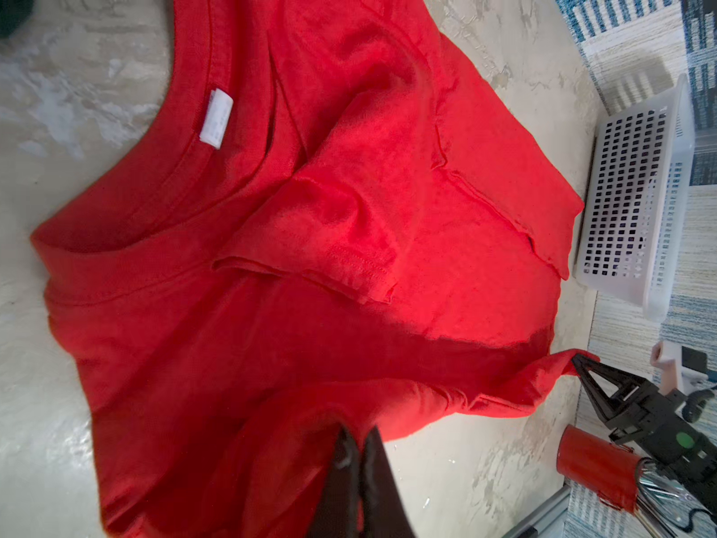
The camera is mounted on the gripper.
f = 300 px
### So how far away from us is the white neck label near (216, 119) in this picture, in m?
0.153

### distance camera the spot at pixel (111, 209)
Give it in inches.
5.2

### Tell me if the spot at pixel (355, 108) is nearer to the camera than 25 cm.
yep

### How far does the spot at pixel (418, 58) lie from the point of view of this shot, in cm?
22.0

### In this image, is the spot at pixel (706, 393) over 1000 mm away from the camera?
nope

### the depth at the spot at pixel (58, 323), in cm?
12.4

